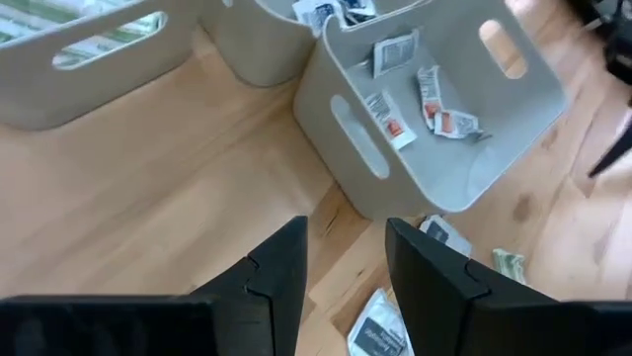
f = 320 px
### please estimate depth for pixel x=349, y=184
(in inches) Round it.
Around 9 inches

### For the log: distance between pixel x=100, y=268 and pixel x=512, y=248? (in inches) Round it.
Around 13 inches

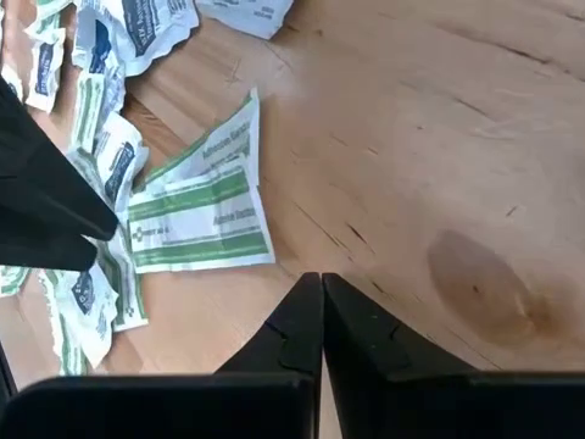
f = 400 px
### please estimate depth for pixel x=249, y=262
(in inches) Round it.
Around 5 inches

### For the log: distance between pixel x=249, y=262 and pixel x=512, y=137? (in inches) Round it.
Around 3 inches

